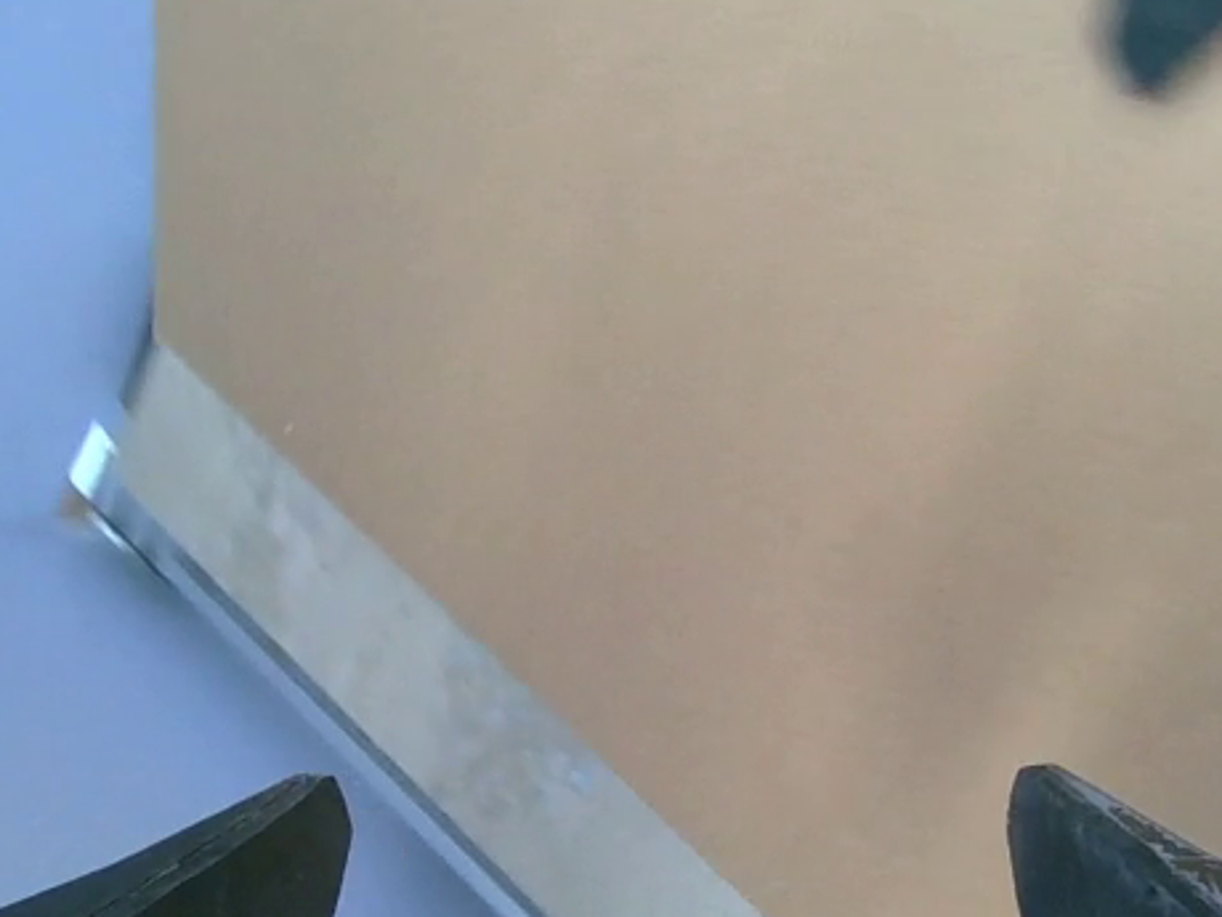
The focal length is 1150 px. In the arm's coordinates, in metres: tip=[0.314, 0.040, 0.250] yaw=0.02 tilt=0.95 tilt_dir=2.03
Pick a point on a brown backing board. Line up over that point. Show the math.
Brown backing board: pixel (949, 415)
Spot straight below the gripper: (1098, 693)
Gap right in the image ≈ -0.046 m
Gap up in the image ≈ 0.088 m
Image right, in the arm's axes = (cos(yaw), sin(yaw)) = (cos(0.02), sin(0.02)) = (1.000, 0.020)
Image up, in the arm's axes = (-sin(yaw), cos(yaw)) = (-0.020, 1.000)
Move = gap right * image right + gap up * image up = -0.046 * (1.000, 0.020) + 0.088 * (-0.020, 1.000) = (-0.048, 0.087) m
New position = tip + move = (0.314, 0.040) + (-0.048, 0.087) = (0.266, 0.127) m
Distance to move = sqrt((-0.048)^2 + 0.087^2) = 0.099 m
Lined up to begin with (within 0.02 m)? 0.099 >= 0.02, so no
